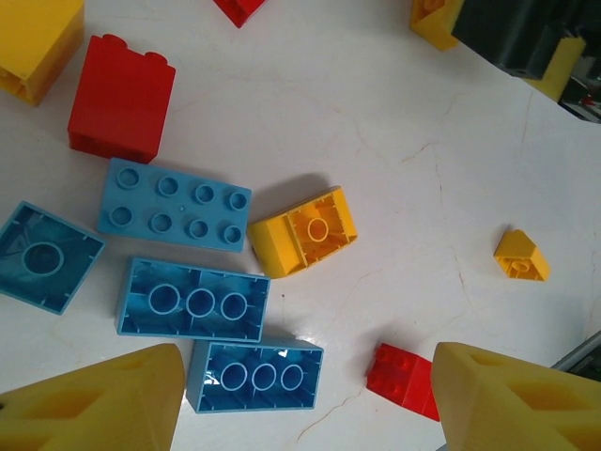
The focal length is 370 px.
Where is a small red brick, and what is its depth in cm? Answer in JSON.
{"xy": [403, 377], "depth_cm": 22.2}
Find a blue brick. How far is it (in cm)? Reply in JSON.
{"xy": [255, 377], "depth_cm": 18.1}
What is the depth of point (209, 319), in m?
0.170
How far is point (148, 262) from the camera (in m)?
0.151
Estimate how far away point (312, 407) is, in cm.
19.1
